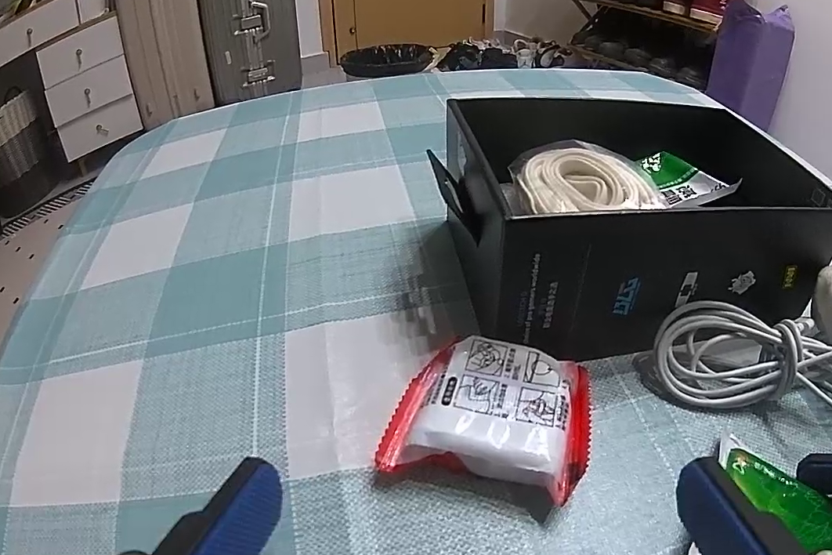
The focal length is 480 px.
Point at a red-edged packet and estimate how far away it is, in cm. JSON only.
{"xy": [489, 419], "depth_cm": 15.2}
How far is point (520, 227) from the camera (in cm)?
14.7
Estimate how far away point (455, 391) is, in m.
0.159
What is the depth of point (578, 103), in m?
0.238
